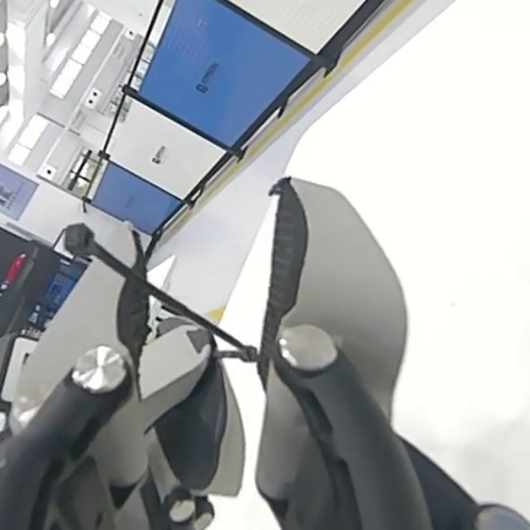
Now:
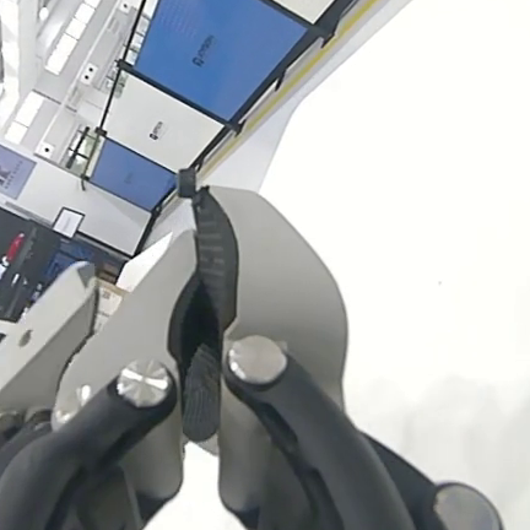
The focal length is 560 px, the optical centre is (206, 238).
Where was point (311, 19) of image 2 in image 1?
[314, 49]
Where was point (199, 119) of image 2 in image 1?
[201, 144]
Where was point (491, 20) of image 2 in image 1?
[496, 50]
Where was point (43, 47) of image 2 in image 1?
[49, 71]
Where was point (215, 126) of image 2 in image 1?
[217, 152]
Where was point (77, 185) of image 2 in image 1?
[79, 207]
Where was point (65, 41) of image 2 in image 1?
[70, 66]
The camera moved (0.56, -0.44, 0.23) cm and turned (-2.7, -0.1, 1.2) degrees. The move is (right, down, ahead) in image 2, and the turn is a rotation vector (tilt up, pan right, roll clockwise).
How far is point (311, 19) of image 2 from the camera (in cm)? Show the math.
In image 1: (314, 49)
Lens distortion: small
Without the rotation = (314, 49) rotated by (2.7, 0.1, -1.2) degrees = (313, 17)
Parallax in x = 313 - 311 = 2 px, too small to triangulate
Depth by eye ~ 309.0 cm
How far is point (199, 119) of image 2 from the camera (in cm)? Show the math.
In image 1: (201, 144)
Lens distortion: small
Without the rotation = (201, 144) rotated by (2.7, 0.1, -1.2) degrees = (200, 117)
Parallax in y = 117 - 119 = -2 px, too small to triangulate
Depth by eye ~ 431.4 cm
